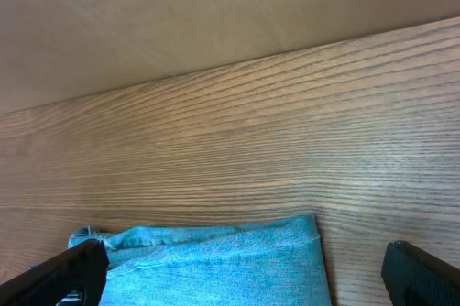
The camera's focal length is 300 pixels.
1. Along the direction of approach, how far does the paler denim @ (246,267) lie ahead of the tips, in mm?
Roughly 101 millimetres ahead of the tips.
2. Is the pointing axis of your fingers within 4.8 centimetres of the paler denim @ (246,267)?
No.
